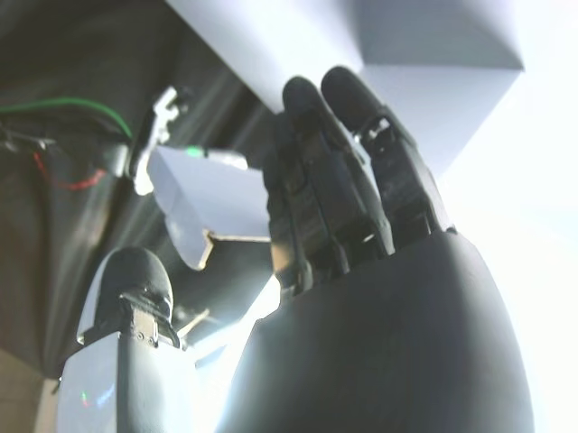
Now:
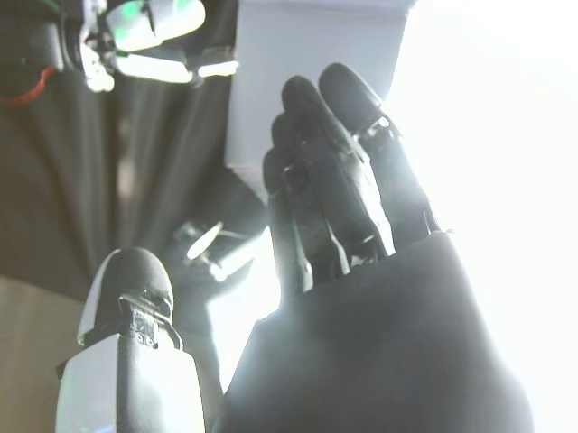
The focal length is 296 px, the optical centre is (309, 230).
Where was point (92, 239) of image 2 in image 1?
[55, 311]
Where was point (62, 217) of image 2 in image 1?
[33, 285]
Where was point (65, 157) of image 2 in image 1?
[60, 230]
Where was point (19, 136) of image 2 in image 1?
[23, 204]
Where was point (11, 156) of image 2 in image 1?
[7, 220]
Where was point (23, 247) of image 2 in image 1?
out of view
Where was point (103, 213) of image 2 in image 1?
[76, 287]
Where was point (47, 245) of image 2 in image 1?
[5, 311]
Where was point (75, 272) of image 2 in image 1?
[23, 344]
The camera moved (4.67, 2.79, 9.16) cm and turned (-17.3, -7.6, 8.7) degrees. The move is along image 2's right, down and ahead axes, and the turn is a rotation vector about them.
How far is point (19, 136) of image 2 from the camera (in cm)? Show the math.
Match in image 1: (23, 204)
Lens distortion: too large to triangulate
Depth ≈ 63.6 cm
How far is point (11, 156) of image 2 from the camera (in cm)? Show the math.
Match in image 1: (7, 220)
Lens distortion: too large to triangulate
Depth ≈ 64.6 cm
